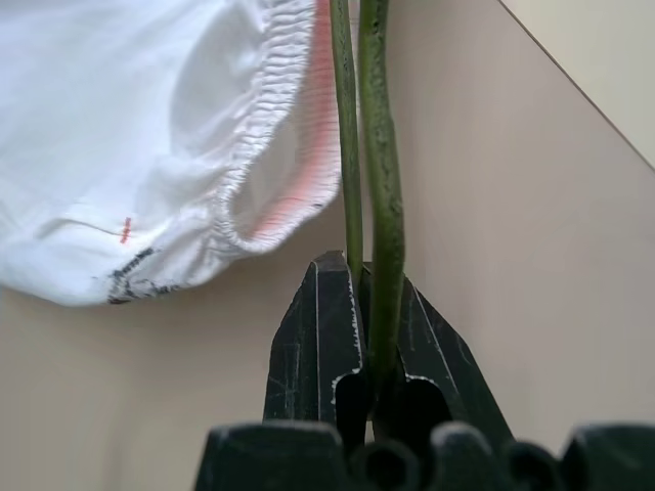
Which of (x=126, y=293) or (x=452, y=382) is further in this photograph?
(x=126, y=293)

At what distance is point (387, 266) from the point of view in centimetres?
6.3

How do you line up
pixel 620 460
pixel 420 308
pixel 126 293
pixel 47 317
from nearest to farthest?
pixel 620 460 → pixel 420 308 → pixel 126 293 → pixel 47 317

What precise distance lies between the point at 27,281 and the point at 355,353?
0.548 ft

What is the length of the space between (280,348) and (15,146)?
0.699 ft

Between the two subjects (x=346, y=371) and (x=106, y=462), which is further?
(x=106, y=462)

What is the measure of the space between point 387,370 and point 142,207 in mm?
134

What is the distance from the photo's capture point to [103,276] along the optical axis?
148 mm

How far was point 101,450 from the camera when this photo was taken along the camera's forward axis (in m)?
0.182

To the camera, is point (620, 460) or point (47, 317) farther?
point (47, 317)

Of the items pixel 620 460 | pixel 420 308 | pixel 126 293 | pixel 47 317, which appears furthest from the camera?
pixel 47 317

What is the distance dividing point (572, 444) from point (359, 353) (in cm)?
3.0

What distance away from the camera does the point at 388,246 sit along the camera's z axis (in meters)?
0.063

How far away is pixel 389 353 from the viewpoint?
6.4 centimetres

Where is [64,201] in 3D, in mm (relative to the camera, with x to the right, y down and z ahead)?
(-114, -19, 179)

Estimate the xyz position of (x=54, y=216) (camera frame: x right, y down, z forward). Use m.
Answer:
(-0.116, -0.012, 0.175)

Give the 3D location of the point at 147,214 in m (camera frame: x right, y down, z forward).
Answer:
(-0.069, -0.012, 0.161)

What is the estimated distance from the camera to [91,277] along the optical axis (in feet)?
0.493

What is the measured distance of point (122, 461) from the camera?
0.595ft

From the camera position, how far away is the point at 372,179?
0.195 feet

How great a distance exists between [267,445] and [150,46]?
0.224 metres

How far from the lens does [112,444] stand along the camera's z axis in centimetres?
18.3

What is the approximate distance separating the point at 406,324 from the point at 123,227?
134 millimetres
